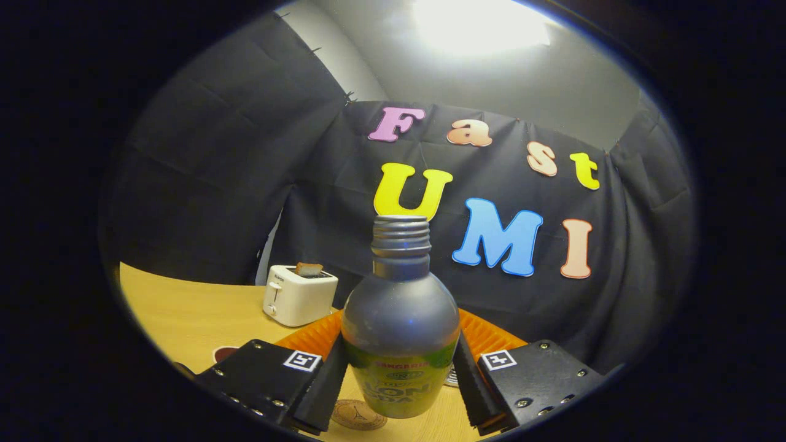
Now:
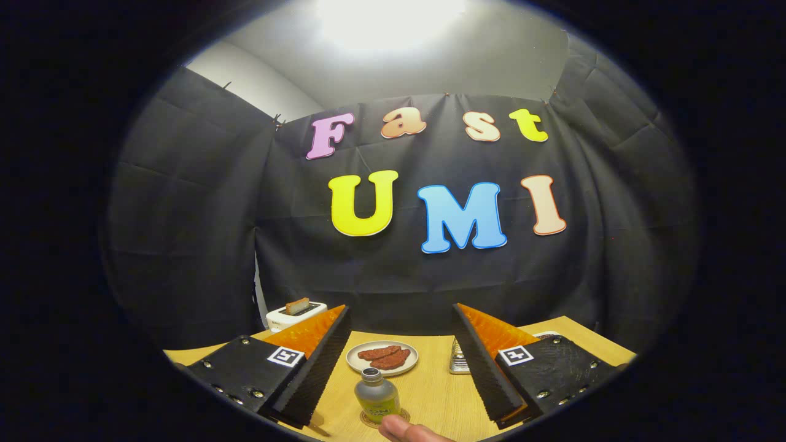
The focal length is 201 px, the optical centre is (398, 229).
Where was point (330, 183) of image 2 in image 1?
[384, 167]
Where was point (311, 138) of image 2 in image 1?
[377, 121]
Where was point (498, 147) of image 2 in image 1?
[552, 183]
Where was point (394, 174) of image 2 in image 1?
[449, 177]
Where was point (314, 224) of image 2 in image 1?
[355, 199]
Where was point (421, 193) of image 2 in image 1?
[469, 202]
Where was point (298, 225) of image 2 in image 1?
[337, 197]
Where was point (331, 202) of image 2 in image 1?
[379, 184]
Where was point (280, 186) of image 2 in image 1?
[333, 156]
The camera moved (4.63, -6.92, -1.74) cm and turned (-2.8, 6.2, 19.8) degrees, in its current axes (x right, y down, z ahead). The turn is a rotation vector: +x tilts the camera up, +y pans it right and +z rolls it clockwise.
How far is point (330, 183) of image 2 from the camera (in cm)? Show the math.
Match in image 1: (384, 167)
Lens distortion: too large to triangulate
Depth ≈ 85.7 cm
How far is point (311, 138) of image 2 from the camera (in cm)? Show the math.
Match in image 1: (377, 121)
Lens distortion: too large to triangulate
Depth ≈ 96.5 cm
